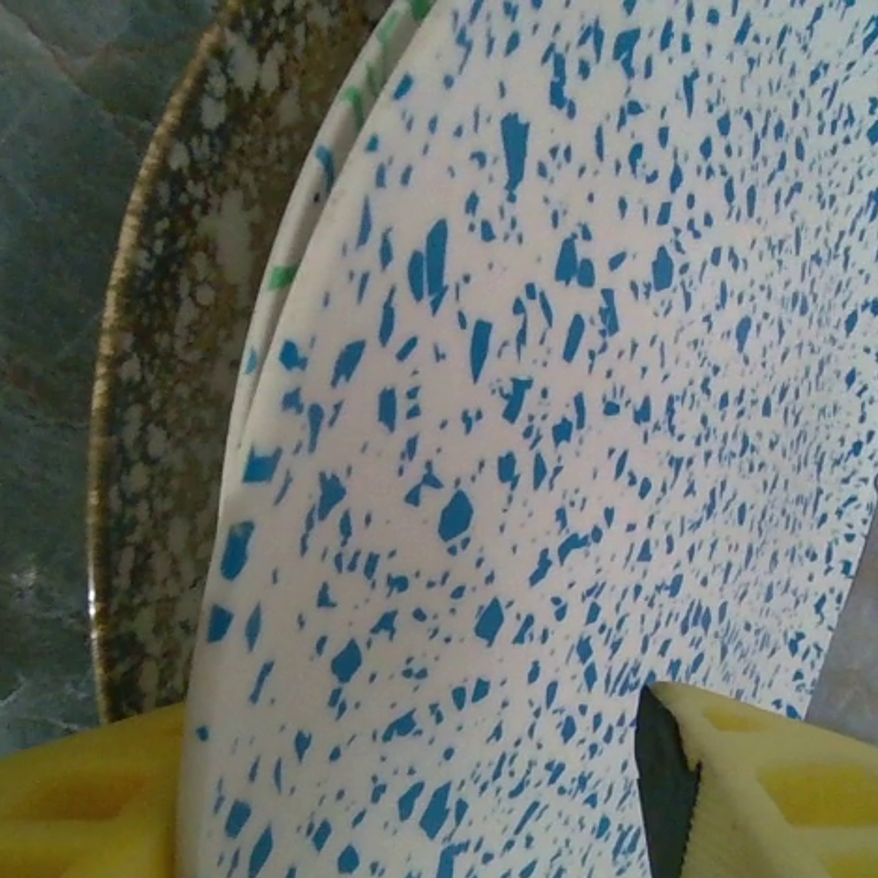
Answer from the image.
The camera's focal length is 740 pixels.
Prompt: Before grasping, the arm should get the top plate near (603, 375) into the image centre. Should the camera yaw right or left?
Response: Right

Prompt: If the image were cropped to keep only x >= width / 2, would the part of the gold-brown speckled plate near (161, 431) be cut out?
Response: Yes

Prompt: Which side edge, left or right, would the gold-brown speckled plate near (161, 431) leave the frame through if it took the longest horizontal path out?
Response: Right

